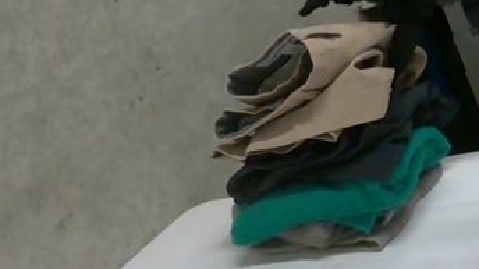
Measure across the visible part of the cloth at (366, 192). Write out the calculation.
True size ≈ 24.0 cm
Edges: (246, 245), (442, 160)
Size in pixels = sqrt((442 - 246)^2 + (245 - 160)^2) = 214 px
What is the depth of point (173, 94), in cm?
100.6
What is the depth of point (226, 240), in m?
0.739
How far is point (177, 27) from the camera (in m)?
1.066
